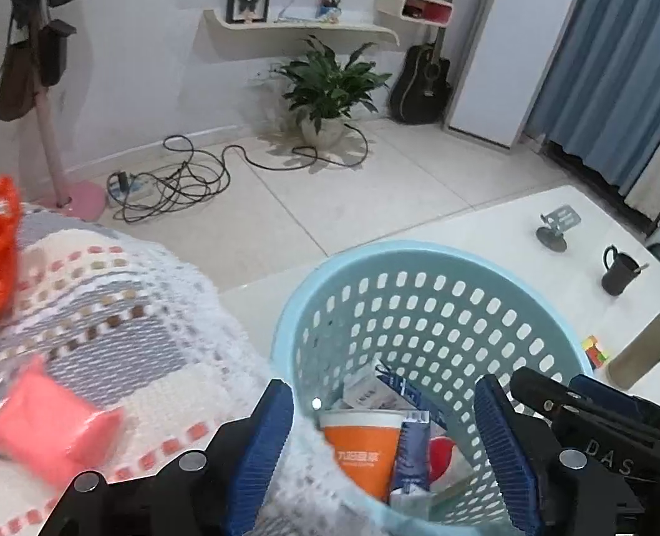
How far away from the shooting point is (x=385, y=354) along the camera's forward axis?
43.8 cm

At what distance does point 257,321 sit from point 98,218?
104.7 centimetres

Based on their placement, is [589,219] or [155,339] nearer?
[155,339]

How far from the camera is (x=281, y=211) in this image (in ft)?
4.62

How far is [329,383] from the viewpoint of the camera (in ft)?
1.38

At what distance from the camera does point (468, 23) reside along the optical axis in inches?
78.15

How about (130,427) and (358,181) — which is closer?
(130,427)

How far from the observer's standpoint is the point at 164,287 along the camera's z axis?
185mm

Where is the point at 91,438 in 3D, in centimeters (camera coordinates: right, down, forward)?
(-9.0, 5.9, 11.0)

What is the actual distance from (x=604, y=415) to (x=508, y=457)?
67 mm

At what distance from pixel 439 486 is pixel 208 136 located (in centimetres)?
172.0

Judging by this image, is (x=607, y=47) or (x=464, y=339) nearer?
(x=464, y=339)

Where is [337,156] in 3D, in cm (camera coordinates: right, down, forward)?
(2.5, -52.7, 176.4)

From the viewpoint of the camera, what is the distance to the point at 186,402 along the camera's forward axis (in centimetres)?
14.6

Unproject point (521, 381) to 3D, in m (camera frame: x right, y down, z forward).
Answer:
(0.098, 0.059, 0.175)

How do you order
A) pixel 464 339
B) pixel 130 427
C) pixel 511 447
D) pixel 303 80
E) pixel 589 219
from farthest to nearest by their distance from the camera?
pixel 303 80 > pixel 589 219 > pixel 464 339 > pixel 130 427 > pixel 511 447

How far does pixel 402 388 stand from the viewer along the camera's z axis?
0.41m

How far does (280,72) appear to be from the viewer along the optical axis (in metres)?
1.66

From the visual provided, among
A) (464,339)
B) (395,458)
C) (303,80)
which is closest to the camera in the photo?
(395,458)

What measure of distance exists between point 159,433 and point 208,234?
120.4 centimetres

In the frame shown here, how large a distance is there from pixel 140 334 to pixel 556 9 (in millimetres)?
2401

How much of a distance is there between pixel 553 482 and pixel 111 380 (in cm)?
16.7

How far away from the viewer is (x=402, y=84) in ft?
6.79
